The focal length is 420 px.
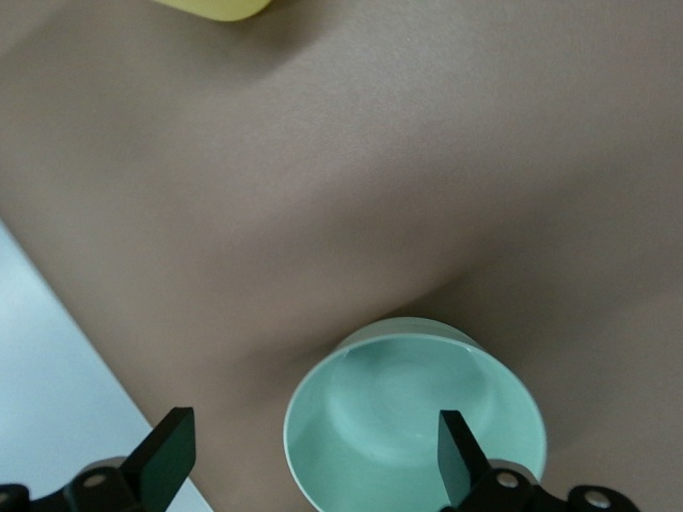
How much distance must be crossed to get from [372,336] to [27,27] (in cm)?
21.3

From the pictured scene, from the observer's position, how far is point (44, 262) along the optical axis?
227mm

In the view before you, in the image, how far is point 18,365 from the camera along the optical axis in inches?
9.74

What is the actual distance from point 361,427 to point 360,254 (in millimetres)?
100

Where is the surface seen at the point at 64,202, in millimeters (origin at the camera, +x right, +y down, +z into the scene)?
(-147, -31, 215)

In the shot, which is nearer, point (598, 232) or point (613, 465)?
point (598, 232)

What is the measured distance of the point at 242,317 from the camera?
0.224 metres

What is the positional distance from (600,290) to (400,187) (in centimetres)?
10.9

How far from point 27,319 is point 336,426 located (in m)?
0.188

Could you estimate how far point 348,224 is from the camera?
0.202 meters

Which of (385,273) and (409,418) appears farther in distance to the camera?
(409,418)

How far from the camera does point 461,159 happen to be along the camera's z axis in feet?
0.612

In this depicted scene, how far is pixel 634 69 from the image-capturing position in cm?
16.8

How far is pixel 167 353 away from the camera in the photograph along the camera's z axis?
0.237m

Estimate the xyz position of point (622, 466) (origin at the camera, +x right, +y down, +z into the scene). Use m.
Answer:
(0.152, 0.113, 0.224)

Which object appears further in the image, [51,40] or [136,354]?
[136,354]

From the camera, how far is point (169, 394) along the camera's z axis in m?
0.245
